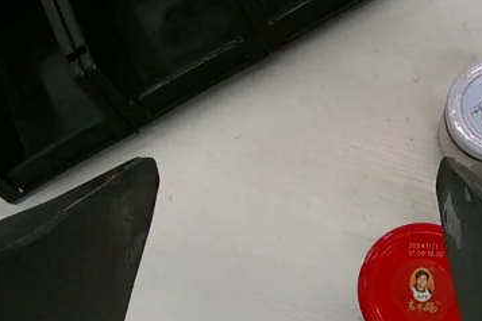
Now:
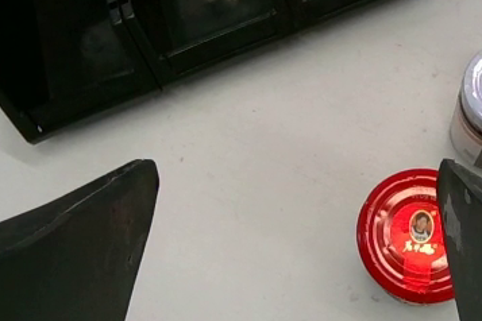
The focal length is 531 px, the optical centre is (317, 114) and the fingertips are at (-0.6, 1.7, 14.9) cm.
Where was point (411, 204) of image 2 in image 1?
[410, 261]
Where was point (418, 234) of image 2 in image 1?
[419, 293]
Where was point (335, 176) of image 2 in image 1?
[328, 197]
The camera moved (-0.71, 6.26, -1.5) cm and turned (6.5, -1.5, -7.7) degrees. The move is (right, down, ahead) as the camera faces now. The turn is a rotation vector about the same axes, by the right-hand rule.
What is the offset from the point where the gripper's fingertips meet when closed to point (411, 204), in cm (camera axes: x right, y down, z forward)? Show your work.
Same point in image 1: (410, 261)
Lens distortion: small
With the camera's turn undone = (410, 261) rotated by (-6.5, 1.5, 7.7) degrees = (403, 342)
Parallax in y = 342 - 204 = 138 px
Pixels from centre = 342 - 114 = 228 px
Depth = (focal length * move down - pixels from centre * move ahead) / parallax = (531 * 6.26 - 228 * (-1.5)) / 138 = (3324.06 - (-342)) / 138 = 3666.06 / 138 = 26.6 cm
Right of the camera = (x - centre x) * depth / focal length = (411 - 317) * 26.6 / 531 = 4.7 cm
Down from the camera = (y - centre y) * depth / focal length = (204 - 114) * 26.6 / 531 = 4.5 cm
From the fingertips = (right, down, depth) - fingertips = (4.7, 4.5, 26.6) - (-0.6, 1.7, 14.9) = (5.3, 2.8, 11.7) cm
Would closing now pinch that exact spot? no
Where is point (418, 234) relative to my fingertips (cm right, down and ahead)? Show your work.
Same point in image 1: (419, 293)
Lens distortion: small
With the camera's turn undone = (419, 293) rotated by (-6.5, 1.5, 7.7) degrees = (408, 378)
Parallax in y = 378 - 234 = 144 px
Pixels from centre = 378 - 114 = 264 px
Depth = (focal length * move down - pixels from centre * move ahead) / parallax = (531 * 6.26 - 264 * (-1.5)) / 144 = (3324.06 - (-396)) / 144 = 3720.06 / 144 = 25.8 cm
Right of the camera = (x - centre x) * depth / focal length = (418 - 317) * 25.8 / 531 = 4.9 cm
Down from the camera = (y - centre y) * depth / focal length = (234 - 114) * 25.8 / 531 = 5.8 cm
From the fingertips = (right, down, depth) - fingertips = (4.9, 5.8, 25.8) - (-0.6, 1.7, 14.9) = (5.5, 4.1, 10.9) cm
Would closing now pinch that exact spot? no
